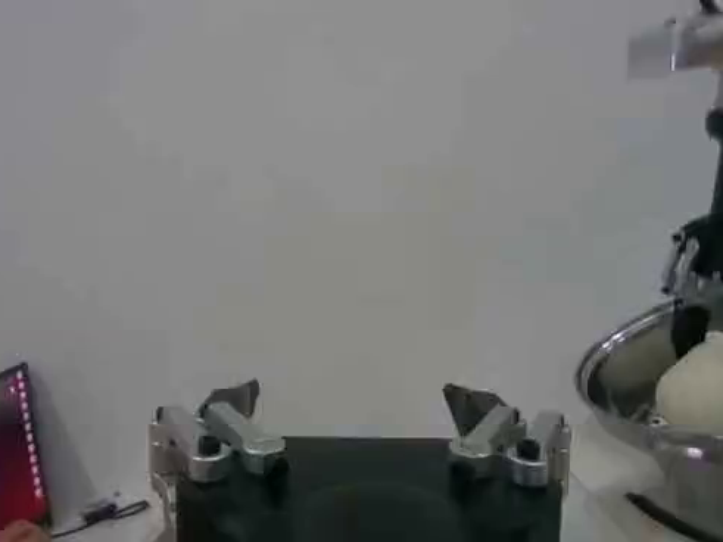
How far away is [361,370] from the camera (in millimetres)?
674

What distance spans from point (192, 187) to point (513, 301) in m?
0.463

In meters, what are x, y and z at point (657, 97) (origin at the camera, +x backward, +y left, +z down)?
(-0.605, -0.355, -0.209)

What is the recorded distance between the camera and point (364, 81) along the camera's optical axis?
2.076 feet

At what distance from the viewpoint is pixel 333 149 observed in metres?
0.645

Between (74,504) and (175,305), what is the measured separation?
38.2 centimetres

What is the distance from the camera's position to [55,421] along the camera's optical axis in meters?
0.736

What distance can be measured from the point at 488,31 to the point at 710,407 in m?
0.489

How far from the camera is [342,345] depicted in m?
0.673

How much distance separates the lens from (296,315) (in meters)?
0.674

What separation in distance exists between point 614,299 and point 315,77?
47.9 centimetres

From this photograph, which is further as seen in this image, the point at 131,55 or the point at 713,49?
the point at 131,55

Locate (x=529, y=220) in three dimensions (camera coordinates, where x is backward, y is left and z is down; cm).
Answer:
(-63.2, -21.2, -6.5)

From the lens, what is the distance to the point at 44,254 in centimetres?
70.9

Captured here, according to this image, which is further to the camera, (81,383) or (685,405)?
(81,383)

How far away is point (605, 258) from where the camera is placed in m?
0.628

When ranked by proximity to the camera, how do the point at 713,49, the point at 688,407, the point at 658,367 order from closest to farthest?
the point at 713,49 → the point at 688,407 → the point at 658,367

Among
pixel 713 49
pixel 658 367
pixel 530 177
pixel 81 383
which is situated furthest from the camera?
pixel 81 383

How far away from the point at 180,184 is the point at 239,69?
0.177m

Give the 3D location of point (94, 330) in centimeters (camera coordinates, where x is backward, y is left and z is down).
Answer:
(-71.1, 40.6, 9.1)

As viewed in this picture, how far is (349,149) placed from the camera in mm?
643

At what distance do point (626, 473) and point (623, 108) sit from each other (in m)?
0.468

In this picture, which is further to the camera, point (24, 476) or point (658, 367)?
point (24, 476)
